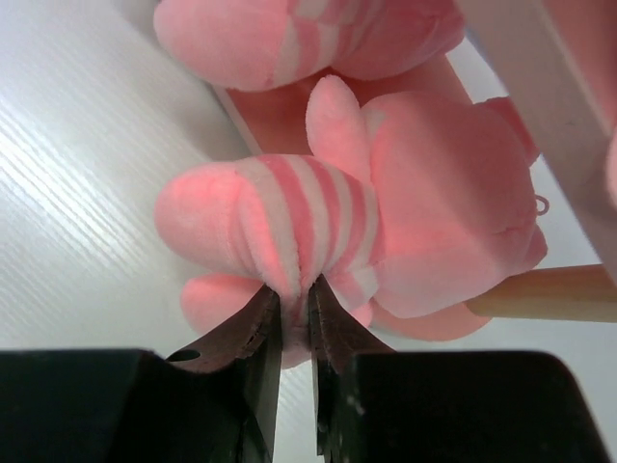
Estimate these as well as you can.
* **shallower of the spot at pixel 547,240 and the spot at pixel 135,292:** spot at pixel 135,292
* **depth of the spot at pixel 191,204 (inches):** 5.2
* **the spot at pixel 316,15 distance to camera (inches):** 5.6
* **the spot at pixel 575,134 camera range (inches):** 3.3
